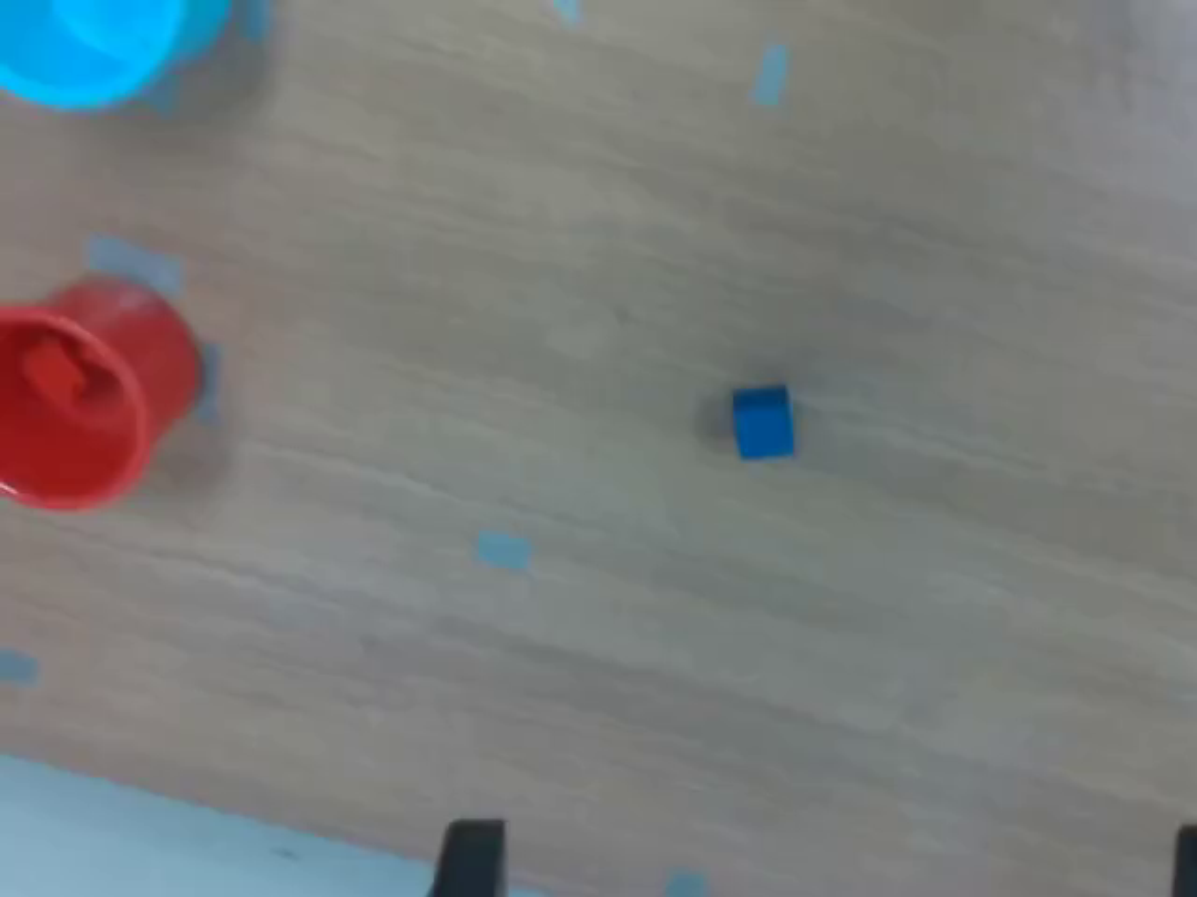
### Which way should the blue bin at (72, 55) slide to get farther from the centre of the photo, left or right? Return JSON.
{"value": "left"}

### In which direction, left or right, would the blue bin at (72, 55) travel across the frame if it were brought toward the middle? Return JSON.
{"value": "right"}

